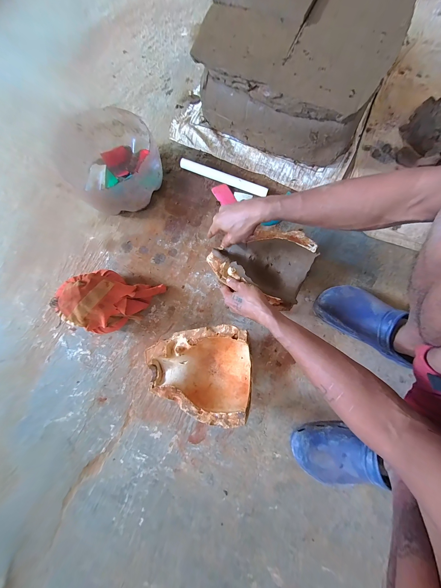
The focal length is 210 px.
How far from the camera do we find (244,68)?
457 millimetres

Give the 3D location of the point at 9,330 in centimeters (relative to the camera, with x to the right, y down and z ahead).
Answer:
(-54.5, 9.4, 54.1)

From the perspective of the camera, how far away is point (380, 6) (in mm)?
452

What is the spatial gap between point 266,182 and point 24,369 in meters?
0.801

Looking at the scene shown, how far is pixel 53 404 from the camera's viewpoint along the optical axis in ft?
1.641

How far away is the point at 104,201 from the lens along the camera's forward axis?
0.500 m

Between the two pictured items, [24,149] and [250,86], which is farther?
[24,149]

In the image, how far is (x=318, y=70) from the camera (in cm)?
44.6

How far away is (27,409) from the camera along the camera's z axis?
1.635 ft

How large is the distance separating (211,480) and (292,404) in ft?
0.799

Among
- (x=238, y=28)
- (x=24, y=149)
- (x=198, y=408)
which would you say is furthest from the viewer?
(x=24, y=149)

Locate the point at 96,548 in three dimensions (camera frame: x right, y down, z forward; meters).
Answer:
(-0.264, 0.542, 0.447)

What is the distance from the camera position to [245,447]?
0.470m

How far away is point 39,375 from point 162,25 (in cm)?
119.9

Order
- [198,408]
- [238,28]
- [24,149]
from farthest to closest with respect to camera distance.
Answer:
[24,149] → [238,28] → [198,408]

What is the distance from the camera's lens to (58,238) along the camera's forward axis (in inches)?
23.22

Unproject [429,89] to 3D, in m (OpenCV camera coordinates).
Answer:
(0.629, -0.617, 0.630)

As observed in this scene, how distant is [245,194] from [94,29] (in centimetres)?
81.2

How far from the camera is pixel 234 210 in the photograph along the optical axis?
40.4 cm

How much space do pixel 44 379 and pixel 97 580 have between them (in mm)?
427

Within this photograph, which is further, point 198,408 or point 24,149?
point 24,149

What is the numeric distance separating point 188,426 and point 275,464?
208 mm
